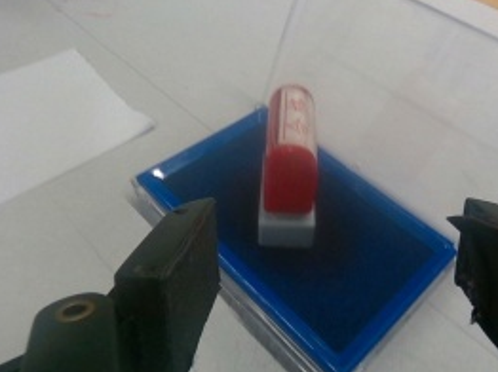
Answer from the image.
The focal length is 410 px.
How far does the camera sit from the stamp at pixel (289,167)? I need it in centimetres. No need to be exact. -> 15
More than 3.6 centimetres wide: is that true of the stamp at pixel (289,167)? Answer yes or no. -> no
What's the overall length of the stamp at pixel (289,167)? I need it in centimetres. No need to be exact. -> 7
